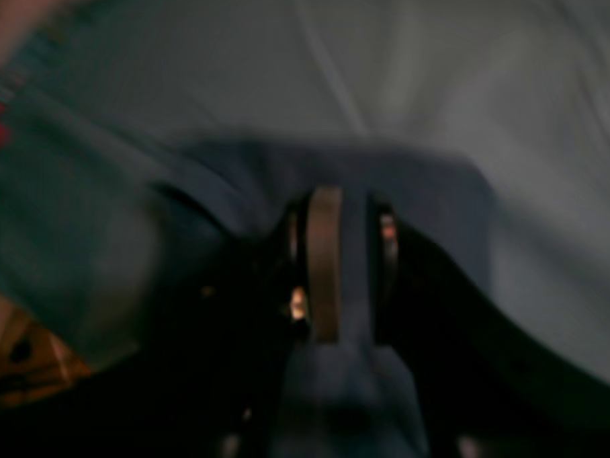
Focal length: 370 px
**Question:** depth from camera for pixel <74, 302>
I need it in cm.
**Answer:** 34.1 cm

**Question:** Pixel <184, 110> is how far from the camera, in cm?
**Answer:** 35.2 cm

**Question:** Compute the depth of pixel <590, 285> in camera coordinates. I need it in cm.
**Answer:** 17.0 cm

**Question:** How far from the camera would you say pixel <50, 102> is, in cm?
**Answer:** 45.7 cm

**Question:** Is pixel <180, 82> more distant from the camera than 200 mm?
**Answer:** yes

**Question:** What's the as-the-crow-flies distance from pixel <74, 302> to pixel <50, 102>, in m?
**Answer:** 0.256 m

